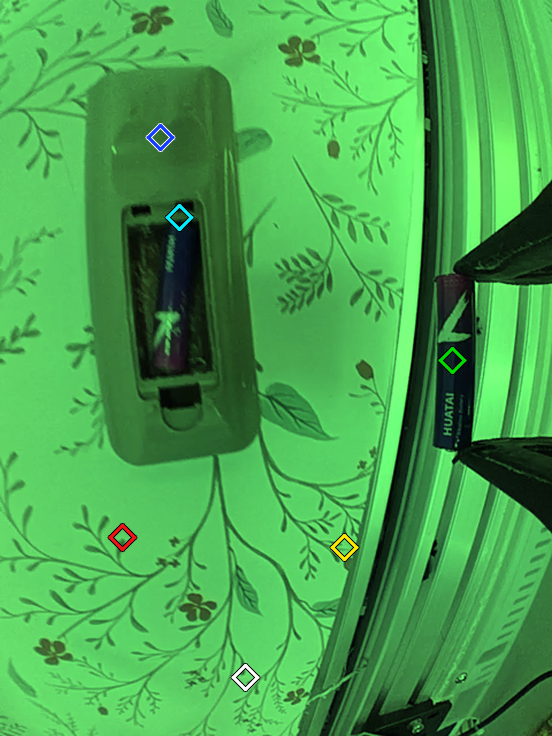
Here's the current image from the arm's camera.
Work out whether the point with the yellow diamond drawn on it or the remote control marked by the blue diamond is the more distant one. point with the yellow diamond drawn on it
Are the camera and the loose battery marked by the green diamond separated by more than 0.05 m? Yes
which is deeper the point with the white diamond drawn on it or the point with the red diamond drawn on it point with the white diamond drawn on it
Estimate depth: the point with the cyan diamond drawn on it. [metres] 0.106
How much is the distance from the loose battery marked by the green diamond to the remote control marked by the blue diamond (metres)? 0.102
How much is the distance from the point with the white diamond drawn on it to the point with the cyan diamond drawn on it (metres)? 0.204
